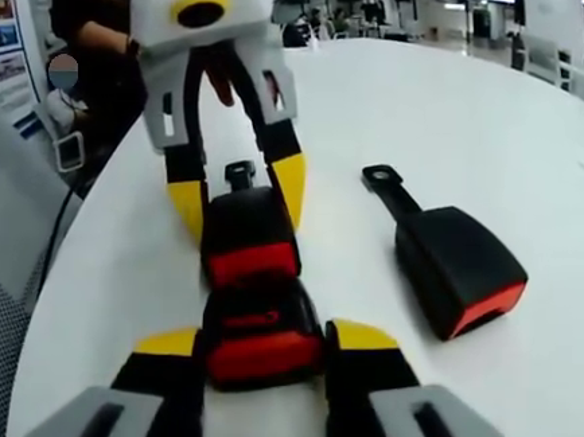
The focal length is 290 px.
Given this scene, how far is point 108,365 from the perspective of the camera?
0.11 meters

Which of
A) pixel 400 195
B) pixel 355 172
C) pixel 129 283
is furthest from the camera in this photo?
pixel 355 172

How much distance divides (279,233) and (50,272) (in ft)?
0.64

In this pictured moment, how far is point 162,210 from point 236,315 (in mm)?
149

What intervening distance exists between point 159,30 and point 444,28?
6.27m

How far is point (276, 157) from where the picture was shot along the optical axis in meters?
0.17

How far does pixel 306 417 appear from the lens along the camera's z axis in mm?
97

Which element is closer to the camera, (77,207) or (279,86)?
(279,86)

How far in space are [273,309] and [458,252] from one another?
0.09 meters

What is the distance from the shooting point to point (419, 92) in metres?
0.42

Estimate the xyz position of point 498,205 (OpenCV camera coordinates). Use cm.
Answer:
(16.7, -0.7, 18.3)

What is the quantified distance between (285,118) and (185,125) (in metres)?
0.06

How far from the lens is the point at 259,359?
10.1cm

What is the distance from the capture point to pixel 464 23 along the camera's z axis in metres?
3.88

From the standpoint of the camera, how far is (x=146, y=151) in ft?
1.11

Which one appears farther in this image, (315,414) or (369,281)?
(369,281)

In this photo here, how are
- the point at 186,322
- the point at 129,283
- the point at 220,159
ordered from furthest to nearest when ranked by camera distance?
1. the point at 220,159
2. the point at 129,283
3. the point at 186,322

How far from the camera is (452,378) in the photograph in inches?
3.89

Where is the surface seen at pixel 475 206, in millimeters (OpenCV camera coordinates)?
(143, -7, 186)

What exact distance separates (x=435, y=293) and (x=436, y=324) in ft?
0.05

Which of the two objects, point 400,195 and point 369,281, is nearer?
point 369,281

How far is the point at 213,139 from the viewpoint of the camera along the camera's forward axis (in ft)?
1.10

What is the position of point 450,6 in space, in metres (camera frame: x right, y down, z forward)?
(3.378, -4.094, 3.812)
